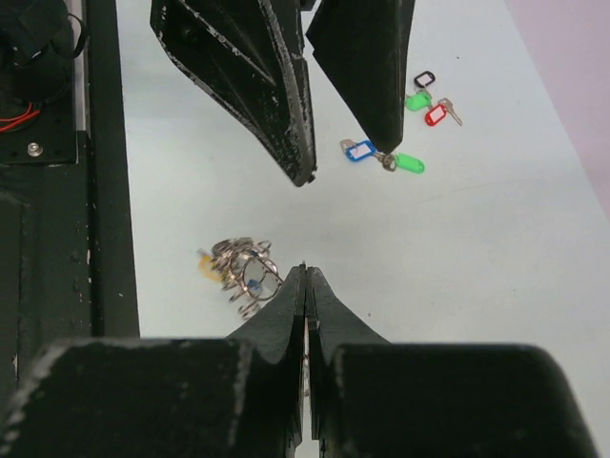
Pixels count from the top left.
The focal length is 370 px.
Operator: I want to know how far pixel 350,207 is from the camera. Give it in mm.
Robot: The camera is 482 millimetres from pixel 350,207.
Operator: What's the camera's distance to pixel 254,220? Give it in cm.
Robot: Its depth is about 44.1 centimetres.
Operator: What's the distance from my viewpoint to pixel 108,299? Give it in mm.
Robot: 374 millimetres or so.
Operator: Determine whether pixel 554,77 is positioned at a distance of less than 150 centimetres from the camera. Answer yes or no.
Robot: Yes
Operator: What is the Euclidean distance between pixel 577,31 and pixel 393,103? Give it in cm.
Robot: Just about 65.9 centimetres.
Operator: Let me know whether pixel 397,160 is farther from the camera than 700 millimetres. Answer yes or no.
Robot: No
